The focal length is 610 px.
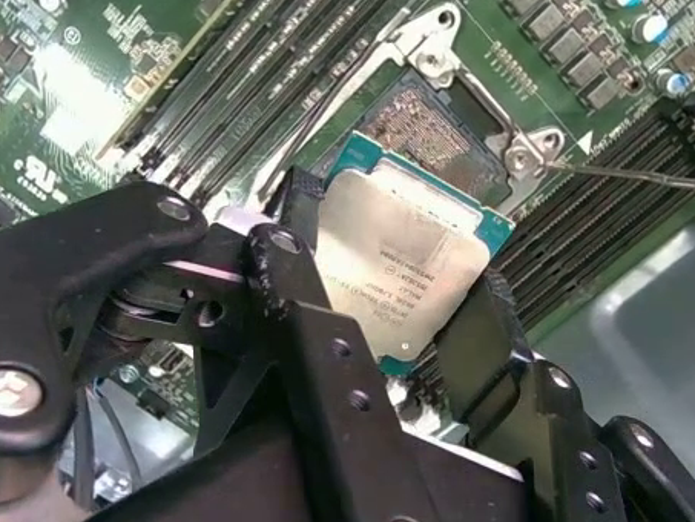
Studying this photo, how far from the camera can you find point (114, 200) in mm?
101

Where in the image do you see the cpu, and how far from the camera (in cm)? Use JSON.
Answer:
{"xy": [407, 266], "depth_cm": 14.7}

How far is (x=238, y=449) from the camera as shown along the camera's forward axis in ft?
0.241

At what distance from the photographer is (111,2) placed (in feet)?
0.639

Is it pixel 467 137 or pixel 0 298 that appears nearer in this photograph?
pixel 0 298

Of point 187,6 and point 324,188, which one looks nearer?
point 324,188

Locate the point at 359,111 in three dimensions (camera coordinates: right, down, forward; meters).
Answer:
(0.004, -0.051, 0.209)

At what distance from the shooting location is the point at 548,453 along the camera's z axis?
95mm

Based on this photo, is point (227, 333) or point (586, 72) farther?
point (586, 72)

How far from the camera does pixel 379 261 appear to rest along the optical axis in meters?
0.147

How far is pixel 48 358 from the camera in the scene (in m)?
0.067

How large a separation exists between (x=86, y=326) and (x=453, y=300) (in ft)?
0.292

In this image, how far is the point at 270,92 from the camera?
205 millimetres

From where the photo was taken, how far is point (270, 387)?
0.299 feet

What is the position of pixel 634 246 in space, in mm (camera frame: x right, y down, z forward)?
(110, -6, 232)

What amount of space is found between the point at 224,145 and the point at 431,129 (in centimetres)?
7.2

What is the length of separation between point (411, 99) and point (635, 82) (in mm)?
77

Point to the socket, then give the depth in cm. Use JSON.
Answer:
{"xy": [422, 122], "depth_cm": 20.9}
